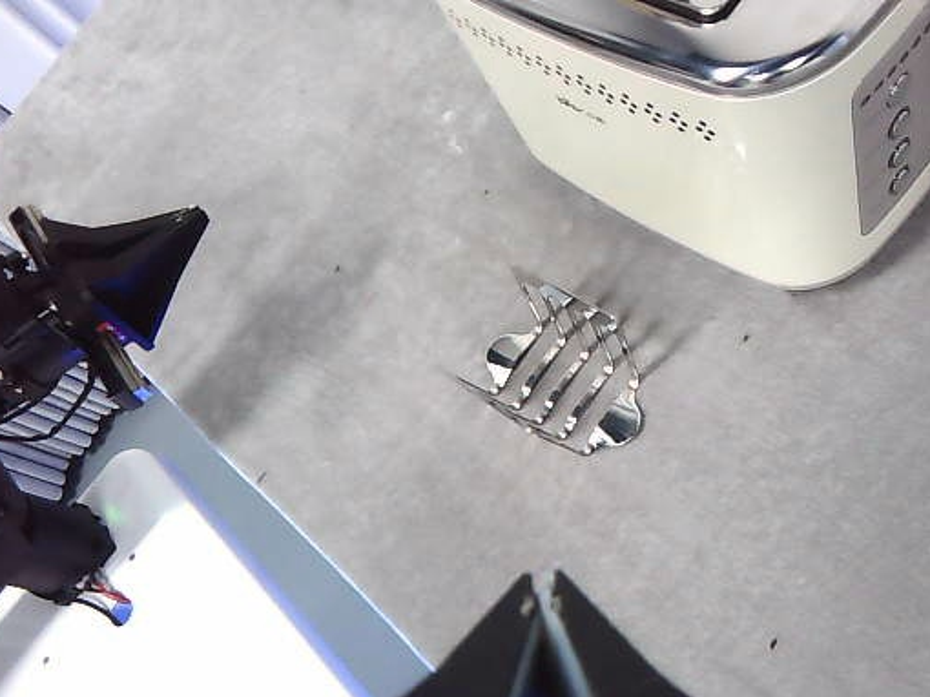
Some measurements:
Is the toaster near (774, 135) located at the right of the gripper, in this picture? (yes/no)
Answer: Yes
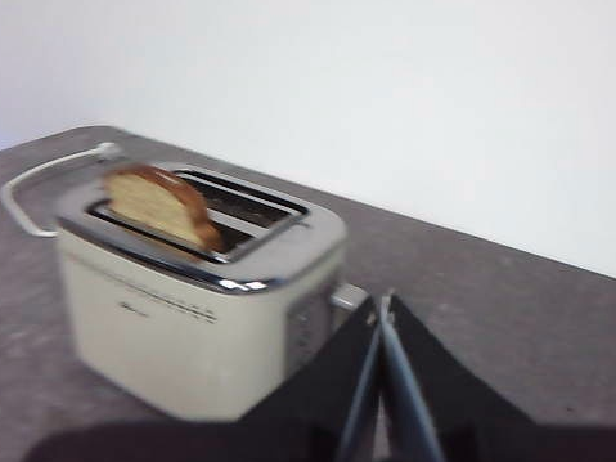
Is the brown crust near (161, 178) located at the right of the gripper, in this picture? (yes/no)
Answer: No
